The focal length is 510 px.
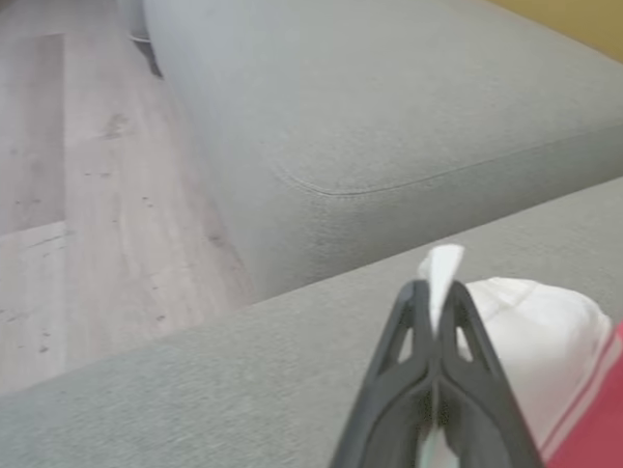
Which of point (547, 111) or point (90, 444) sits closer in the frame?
point (90, 444)

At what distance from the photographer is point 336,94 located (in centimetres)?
58.0

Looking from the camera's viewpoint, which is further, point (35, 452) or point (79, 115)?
point (79, 115)

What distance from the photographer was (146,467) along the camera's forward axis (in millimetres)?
242

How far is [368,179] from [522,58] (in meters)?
0.322

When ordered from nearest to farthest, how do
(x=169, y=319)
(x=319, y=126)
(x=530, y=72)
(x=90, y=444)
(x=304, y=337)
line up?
(x=90, y=444) < (x=304, y=337) < (x=319, y=126) < (x=530, y=72) < (x=169, y=319)

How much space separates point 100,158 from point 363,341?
3.648ft

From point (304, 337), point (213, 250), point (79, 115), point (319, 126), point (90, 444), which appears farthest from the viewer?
point (79, 115)

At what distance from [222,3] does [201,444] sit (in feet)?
2.662

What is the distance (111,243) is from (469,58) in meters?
0.707

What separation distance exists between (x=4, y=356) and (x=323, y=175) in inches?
23.35

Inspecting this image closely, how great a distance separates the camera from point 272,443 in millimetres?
239

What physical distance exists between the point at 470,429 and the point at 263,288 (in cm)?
52.0

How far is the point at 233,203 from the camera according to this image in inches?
24.96

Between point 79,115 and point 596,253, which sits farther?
point 79,115

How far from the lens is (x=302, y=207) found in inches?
19.57

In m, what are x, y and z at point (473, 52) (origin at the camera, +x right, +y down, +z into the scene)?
(0.209, -0.240, 0.646)

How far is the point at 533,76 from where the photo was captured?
0.595 meters

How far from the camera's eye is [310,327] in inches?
12.00

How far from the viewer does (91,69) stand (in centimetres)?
168.9

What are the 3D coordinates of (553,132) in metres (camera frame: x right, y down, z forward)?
(0.265, -0.115, 0.526)

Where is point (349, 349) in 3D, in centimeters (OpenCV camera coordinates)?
(2.1, 6.3, 28.1)

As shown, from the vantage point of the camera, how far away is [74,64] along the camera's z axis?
1.736 meters
